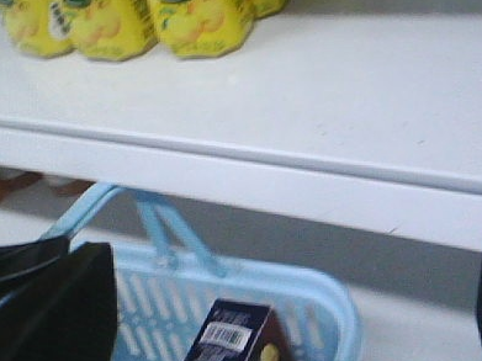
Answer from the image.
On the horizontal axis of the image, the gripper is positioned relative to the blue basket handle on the right.
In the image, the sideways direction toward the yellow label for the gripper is left.
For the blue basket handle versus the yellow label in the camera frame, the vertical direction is down.
